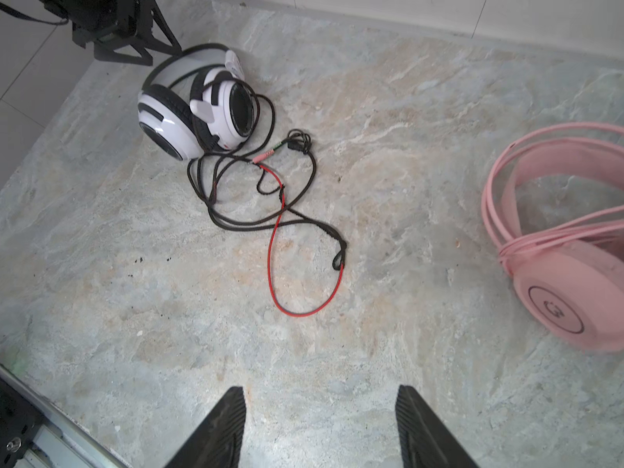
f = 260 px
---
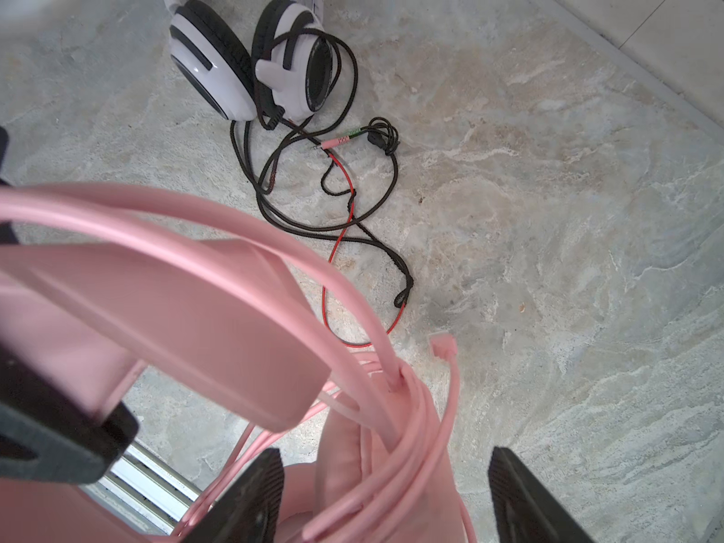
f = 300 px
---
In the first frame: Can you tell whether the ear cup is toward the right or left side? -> right
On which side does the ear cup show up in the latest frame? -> left
